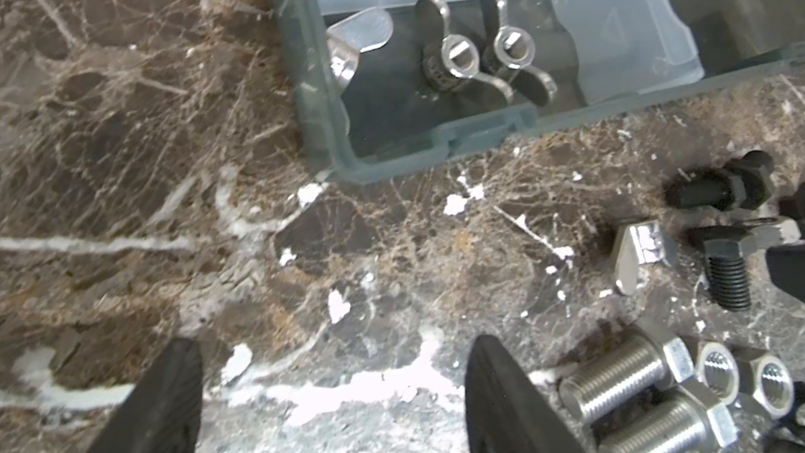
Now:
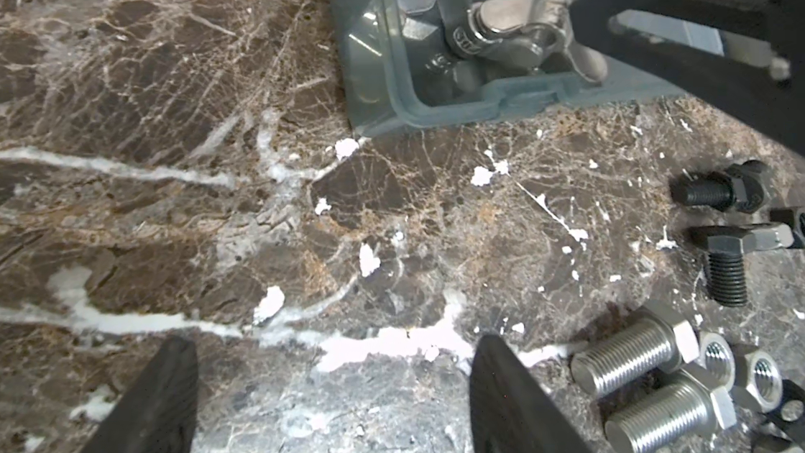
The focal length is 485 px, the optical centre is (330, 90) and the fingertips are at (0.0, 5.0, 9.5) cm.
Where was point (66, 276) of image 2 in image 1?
[30, 358]
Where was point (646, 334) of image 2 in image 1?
[636, 353]
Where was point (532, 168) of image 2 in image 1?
[510, 189]
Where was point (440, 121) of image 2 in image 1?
[382, 176]
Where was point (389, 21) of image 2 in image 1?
[325, 79]
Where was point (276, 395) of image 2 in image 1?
out of view
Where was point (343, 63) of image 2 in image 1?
[300, 108]
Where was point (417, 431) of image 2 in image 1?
out of view
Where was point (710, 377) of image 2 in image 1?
[707, 393]
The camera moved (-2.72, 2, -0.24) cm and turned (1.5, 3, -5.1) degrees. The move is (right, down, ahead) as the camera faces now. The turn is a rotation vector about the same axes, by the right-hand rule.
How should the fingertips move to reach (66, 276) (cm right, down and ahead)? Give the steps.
Match in image 1: (30, 358)
Lens distortion: small
Corrected for the turn = (30, 358) rotated by (-1.5, -3, 5.1) degrees = (-36, 355)
Shift in x = -36 - 66 = -102 px
Pixels from centre = -36 - 330 = -366 px
Depth = (focal length * move right - pixels from centre * move ahead) / shift = (485 * (-2.72) - (-366) * (-0.24)) / (-102) = (-1319.2 - 87.84) / (-102) = -1407.04 / (-102) = 13.8 cm
Right of the camera ~ -7.5 cm
Down from the camera ~ 5.0 cm
From the fingertips = (right, down, depth) - fingertips = (-7.5, 5.0, 13.8) - (0.0, 5.0, 9.5) = (-7.5, 0.0, 4.3) cm
Is that point where the fingertips would close? no
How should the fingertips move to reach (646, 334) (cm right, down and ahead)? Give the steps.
Match in image 1: (636, 353)
Lens distortion: small
Corrected for the turn = (636, 353) rotated by (-1.5, -3, 5.1) degrees = (581, 386)
Shift in x = 581 - 646 = -65 px
Pixels from centre = 581 - 330 = 251 px
Depth = (focal length * move right - pixels from centre * move ahead) / shift = (485 * (-2.72) - 251 * (-0.24)) / (-65) = (-1319.2 - (-60.24)) / (-65) = -1258.96 / (-65) = 19.4 cm
Right of the camera ~ 12.7 cm
Down from the camera ~ 9.2 cm
From the fingertips = (right, down, depth) - fingertips = (12.7, 9.2, 19.4) - (0.0, 5.0, 9.5) = (12.7, 4.2, 9.9) cm
Is that point where the fingertips would close? no
